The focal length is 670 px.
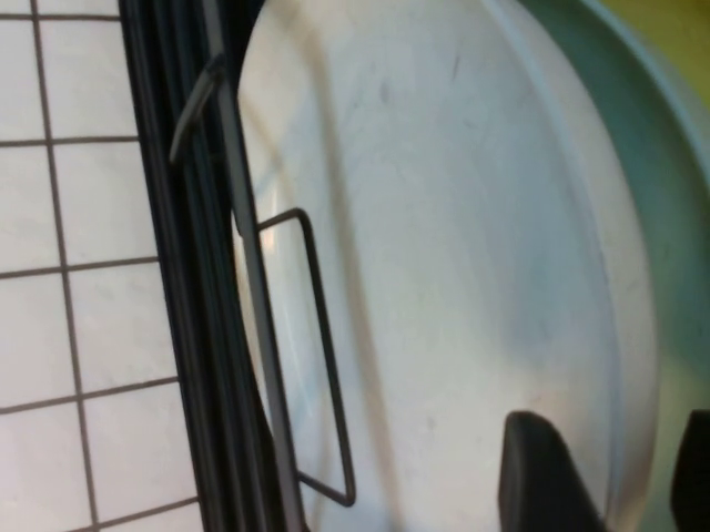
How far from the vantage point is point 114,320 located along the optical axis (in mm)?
266

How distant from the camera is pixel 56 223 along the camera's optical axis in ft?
0.855

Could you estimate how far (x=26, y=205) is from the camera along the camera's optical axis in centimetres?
25.6

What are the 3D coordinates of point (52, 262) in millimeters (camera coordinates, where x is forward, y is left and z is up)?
(261, 113, 5)

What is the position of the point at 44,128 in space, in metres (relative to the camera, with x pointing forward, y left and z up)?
(0.259, 0.115, 0.056)

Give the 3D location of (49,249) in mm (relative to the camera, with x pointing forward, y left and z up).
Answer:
(260, 114, 9)

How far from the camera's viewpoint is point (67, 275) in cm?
26.2

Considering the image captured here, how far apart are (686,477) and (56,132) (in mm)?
240

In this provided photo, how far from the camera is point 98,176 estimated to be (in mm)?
264

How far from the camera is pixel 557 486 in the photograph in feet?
0.294

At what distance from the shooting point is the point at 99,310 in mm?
265

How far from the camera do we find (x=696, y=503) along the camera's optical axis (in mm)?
111

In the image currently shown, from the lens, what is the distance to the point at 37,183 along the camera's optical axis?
0.845 ft
